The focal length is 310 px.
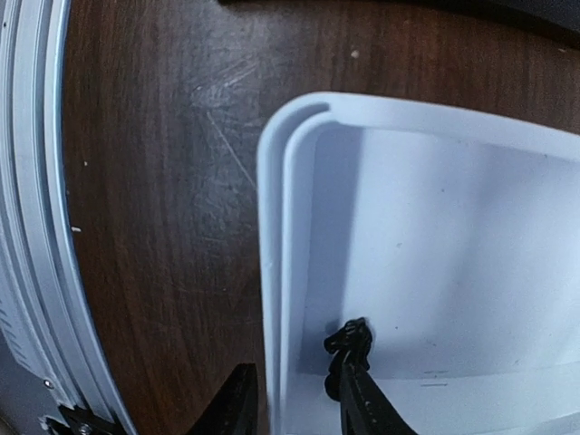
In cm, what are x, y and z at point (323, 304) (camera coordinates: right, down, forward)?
(1.1, 3.2, 10.8)

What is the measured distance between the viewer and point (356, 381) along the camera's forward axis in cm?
7.5

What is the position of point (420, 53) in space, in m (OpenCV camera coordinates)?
(0.038, -0.049, 0.079)

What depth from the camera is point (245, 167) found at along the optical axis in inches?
3.85

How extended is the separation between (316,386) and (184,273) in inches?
2.83

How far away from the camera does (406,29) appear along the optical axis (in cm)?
7.8

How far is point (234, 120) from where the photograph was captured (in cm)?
9.4

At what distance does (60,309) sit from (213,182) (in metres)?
0.130

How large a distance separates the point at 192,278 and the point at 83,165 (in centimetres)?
6.7

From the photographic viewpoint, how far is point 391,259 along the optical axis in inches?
3.92

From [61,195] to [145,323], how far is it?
0.071 metres

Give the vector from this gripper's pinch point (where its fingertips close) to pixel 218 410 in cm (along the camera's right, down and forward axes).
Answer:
(-2.0, -0.7, -2.9)

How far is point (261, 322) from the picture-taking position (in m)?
0.115

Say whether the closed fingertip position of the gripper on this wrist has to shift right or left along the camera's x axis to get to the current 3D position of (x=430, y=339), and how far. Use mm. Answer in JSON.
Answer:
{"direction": "right", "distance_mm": 53}

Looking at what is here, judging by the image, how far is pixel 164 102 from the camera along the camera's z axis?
9.5 centimetres

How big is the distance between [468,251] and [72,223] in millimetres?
164

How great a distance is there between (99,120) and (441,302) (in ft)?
0.485

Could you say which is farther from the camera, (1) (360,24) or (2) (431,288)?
(2) (431,288)

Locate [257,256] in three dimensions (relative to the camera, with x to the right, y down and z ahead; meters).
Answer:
(-0.013, 0.014, 0.106)

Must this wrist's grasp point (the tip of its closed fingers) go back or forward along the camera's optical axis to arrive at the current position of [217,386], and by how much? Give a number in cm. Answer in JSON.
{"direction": "forward", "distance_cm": 4.1}

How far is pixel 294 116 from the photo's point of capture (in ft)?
0.295

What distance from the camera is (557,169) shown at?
80 millimetres

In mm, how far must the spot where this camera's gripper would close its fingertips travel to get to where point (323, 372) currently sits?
29

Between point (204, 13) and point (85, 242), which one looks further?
point (85, 242)

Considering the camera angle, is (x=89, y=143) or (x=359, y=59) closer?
(x=359, y=59)
